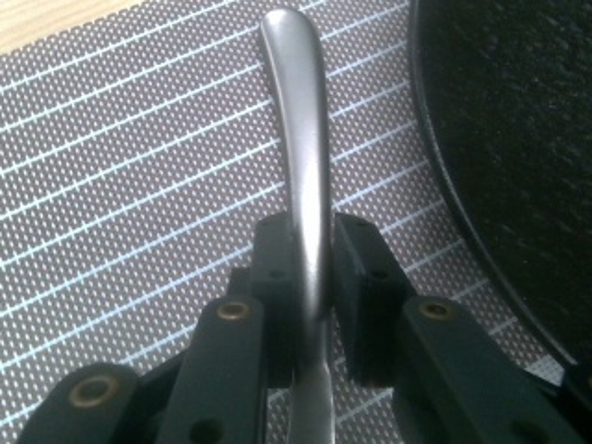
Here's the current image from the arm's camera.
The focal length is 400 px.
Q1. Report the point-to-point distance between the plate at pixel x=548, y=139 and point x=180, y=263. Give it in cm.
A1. 10.5 centimeters.

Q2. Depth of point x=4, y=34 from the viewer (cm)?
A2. 11.9 centimeters.

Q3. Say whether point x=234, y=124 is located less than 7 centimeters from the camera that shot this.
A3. Nope.

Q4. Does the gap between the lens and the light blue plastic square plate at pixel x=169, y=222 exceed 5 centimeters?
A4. The camera can't see the light blue plastic square plate from here.

